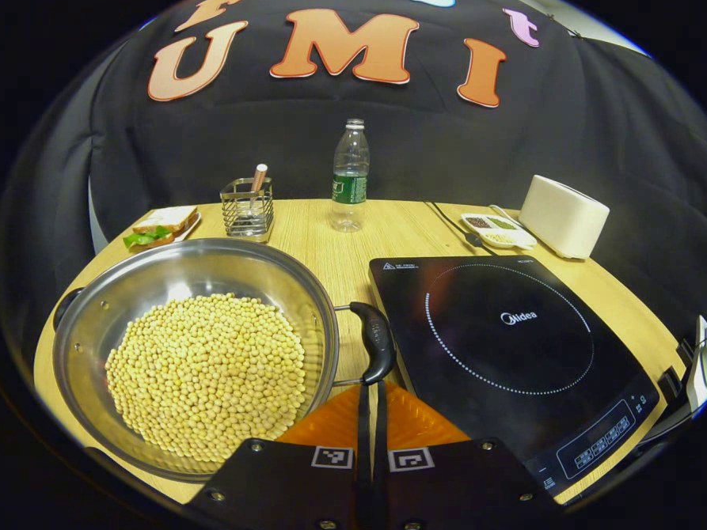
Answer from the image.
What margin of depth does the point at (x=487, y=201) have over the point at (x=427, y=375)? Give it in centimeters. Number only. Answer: 62.6
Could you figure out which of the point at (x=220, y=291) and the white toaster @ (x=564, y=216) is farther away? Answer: white toaster @ (x=564, y=216)
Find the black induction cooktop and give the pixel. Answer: (x=507, y=338)
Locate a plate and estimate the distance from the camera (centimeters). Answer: (x=188, y=230), 42.1 centimeters
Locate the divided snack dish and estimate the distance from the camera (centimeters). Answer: (x=495, y=229), 47.4 centimeters
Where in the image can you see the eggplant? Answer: Not in frame.
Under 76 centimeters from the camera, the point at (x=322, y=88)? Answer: Yep.
